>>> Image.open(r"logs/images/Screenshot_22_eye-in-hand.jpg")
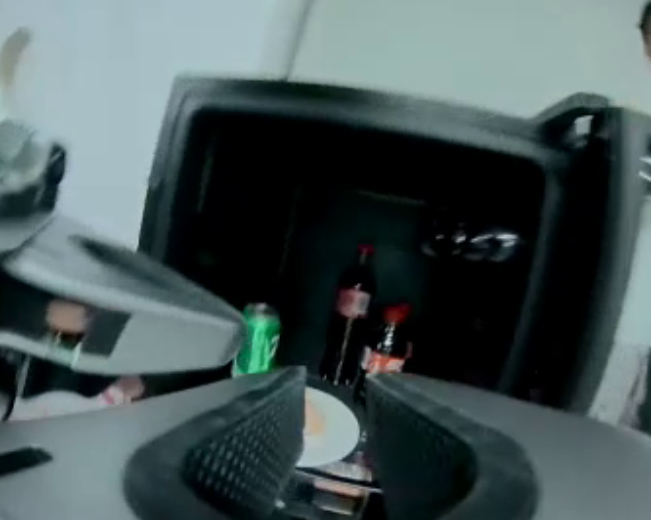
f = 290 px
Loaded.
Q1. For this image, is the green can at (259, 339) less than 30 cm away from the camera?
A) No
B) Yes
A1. A) No

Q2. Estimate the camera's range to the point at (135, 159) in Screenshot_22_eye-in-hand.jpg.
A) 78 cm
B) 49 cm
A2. A) 78 cm

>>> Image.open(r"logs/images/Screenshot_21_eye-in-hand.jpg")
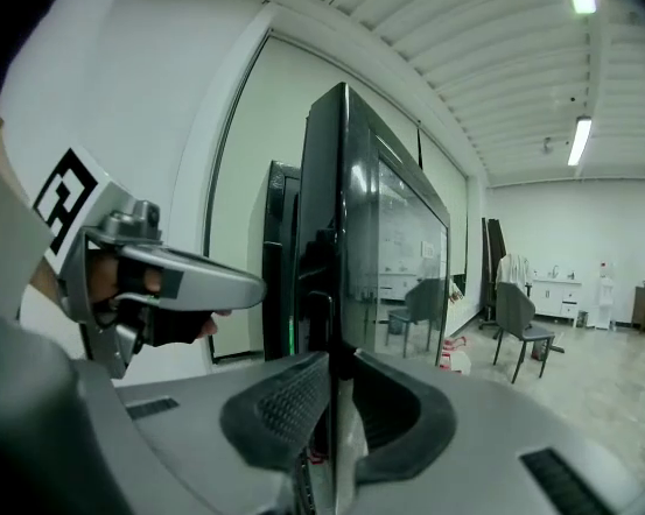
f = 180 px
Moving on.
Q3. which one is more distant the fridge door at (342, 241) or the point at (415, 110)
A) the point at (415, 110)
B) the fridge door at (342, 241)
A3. A) the point at (415, 110)

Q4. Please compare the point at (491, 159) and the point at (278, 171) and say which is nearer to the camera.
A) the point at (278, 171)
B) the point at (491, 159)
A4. A) the point at (278, 171)

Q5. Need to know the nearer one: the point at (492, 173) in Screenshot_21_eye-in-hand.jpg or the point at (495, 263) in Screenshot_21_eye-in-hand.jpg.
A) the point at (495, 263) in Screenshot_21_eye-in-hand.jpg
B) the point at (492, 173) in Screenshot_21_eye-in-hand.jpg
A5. A) the point at (495, 263) in Screenshot_21_eye-in-hand.jpg

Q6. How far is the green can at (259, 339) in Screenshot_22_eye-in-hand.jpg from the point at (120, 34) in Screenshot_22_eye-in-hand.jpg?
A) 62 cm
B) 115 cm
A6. B) 115 cm

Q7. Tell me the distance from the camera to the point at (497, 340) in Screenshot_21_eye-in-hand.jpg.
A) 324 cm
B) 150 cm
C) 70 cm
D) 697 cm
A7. B) 150 cm

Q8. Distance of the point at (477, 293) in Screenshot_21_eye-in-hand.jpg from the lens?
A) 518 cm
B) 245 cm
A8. B) 245 cm

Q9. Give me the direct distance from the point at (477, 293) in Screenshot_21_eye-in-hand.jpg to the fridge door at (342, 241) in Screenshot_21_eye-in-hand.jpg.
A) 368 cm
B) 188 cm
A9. A) 368 cm

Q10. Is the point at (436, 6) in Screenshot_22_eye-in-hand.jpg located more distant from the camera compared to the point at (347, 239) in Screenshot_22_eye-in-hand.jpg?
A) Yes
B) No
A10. A) Yes

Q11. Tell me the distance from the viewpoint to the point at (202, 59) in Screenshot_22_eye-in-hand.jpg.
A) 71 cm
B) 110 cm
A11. A) 71 cm

